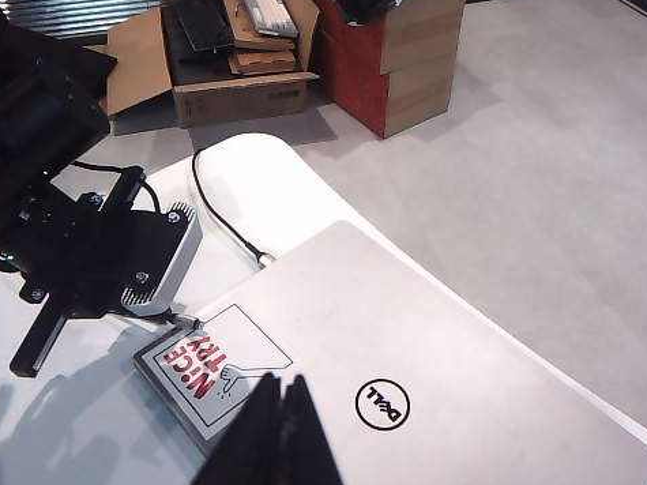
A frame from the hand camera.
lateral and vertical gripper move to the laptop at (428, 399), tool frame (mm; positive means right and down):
[66, 307]
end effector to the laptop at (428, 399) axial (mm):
237
